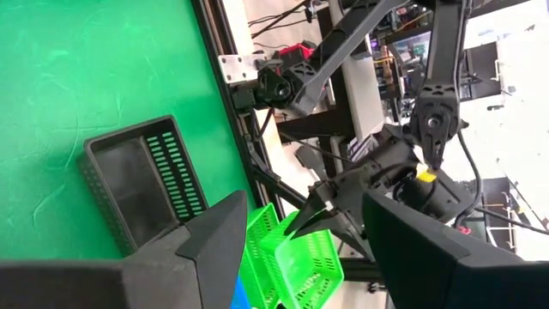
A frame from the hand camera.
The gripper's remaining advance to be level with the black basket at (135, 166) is 21.1 centimeters.
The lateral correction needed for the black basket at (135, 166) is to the left.
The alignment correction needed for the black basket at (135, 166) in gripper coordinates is 18.0 centimeters left and 6.9 centimeters down.
